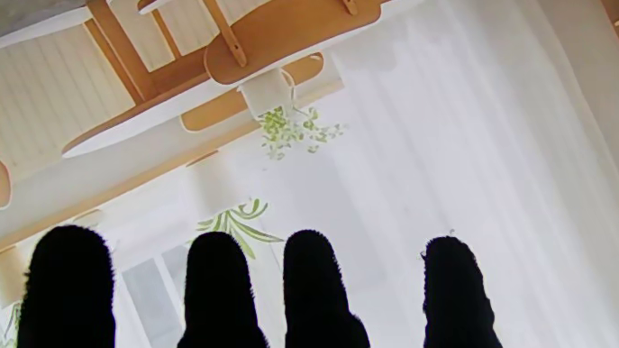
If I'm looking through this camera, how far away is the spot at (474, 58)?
47.2 cm.

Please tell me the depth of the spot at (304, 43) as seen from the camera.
47.0 cm.

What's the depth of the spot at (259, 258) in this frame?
46.4 cm.

